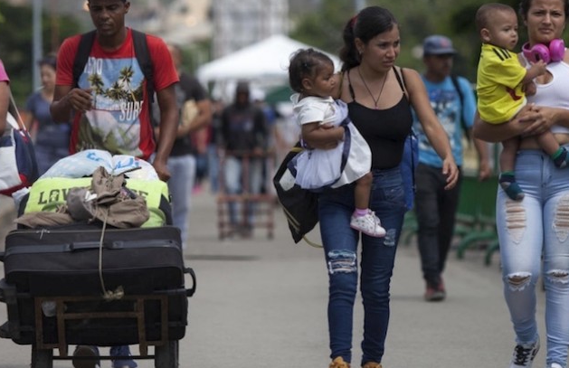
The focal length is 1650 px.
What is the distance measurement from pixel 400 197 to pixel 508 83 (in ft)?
2.35

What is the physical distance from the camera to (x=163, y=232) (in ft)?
24.5

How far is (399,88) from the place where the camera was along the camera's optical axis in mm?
7667

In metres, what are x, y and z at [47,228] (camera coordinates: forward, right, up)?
(7.54, -1.08, -0.20)

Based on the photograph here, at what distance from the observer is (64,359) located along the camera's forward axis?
7643 millimetres

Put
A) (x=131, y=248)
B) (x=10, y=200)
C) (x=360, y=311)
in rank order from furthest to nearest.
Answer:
1. (x=10, y=200)
2. (x=360, y=311)
3. (x=131, y=248)

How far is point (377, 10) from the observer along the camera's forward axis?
297 inches

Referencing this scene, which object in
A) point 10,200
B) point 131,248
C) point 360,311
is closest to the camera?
point 131,248

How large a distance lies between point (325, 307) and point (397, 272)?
3024 mm

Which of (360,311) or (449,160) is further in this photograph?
(360,311)

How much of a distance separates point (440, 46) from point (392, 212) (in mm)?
5302

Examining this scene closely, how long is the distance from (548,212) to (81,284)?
84.7 inches

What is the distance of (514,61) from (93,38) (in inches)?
84.6

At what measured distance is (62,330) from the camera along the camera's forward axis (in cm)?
747

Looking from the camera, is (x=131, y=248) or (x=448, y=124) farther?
(x=448, y=124)

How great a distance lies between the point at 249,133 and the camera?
20.7 m

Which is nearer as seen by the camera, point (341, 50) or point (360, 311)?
point (341, 50)

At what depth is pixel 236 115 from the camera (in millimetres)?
20471

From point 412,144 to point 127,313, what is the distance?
155cm

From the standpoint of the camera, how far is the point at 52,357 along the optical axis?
305 inches

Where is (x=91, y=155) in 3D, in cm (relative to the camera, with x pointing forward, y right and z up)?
(798, -93, 14)

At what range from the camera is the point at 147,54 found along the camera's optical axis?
824cm

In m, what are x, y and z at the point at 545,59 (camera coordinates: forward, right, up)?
(7.57, 1.19, 0.57)
